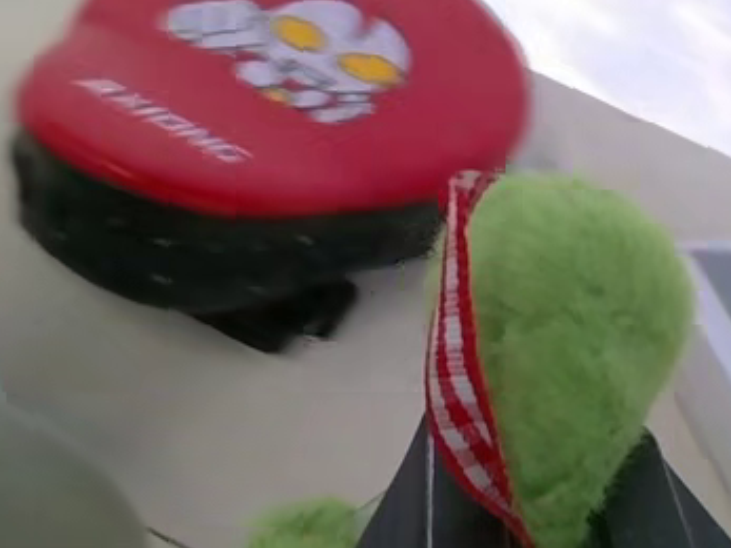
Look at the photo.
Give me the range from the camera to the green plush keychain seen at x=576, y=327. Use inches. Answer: Roughly 2.7 inches from the viewpoint.
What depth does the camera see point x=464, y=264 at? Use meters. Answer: Maybe 0.071 meters.
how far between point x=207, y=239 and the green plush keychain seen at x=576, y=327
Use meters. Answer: That's roughly 0.236 meters.
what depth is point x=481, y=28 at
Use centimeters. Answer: Point x=481, y=28 sits about 41.2 centimeters away.
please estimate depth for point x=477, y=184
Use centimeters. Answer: The camera is 8.1 centimeters from point x=477, y=184.
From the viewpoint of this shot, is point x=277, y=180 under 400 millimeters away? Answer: Yes.
